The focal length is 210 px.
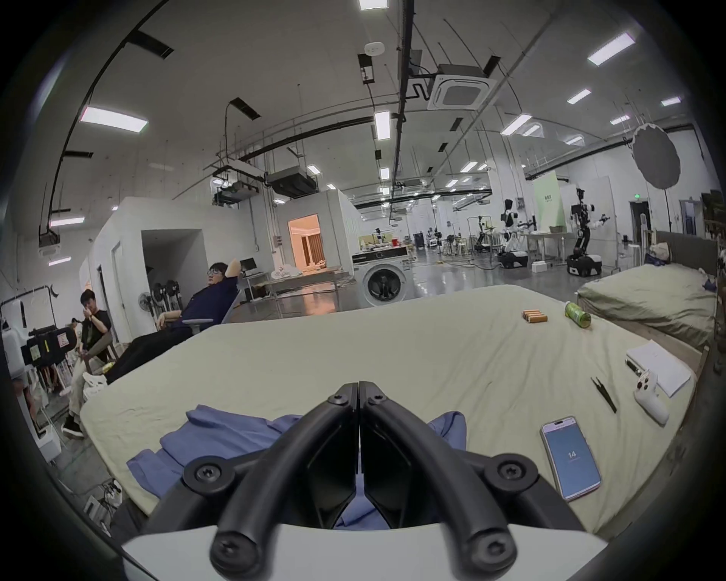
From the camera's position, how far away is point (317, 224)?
740.5 cm

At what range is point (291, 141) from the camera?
4.05 meters

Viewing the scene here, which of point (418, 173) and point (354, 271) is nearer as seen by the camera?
point (354, 271)

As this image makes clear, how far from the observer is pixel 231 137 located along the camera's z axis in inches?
189.72

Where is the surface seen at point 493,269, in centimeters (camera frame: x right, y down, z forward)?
(304.4, -49.5, 442.2)

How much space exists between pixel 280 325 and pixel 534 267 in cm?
453.0

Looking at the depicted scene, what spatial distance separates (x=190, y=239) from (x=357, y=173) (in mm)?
7002

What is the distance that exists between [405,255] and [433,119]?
7.29 metres

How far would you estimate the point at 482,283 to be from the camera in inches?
136.19

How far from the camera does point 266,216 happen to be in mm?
6445

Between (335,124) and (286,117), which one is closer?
(335,124)

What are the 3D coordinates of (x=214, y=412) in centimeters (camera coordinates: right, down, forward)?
(-38.3, 31.3, 41.0)

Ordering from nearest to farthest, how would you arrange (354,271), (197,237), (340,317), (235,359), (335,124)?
(235,359)
(340,317)
(354,271)
(335,124)
(197,237)

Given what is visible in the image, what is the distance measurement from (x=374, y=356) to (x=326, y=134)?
8.37 m

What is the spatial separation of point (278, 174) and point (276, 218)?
1952mm

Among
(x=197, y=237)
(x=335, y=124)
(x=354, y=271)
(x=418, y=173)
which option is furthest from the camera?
(x=418, y=173)

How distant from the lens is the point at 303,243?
24.856 ft

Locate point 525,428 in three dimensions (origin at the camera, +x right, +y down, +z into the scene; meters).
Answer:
(0.276, 0.233, 0.246)

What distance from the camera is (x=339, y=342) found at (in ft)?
2.55

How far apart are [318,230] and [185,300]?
16.782ft

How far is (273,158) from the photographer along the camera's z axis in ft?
20.90

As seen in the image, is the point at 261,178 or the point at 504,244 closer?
the point at 504,244

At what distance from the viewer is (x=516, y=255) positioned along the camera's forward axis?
3938mm
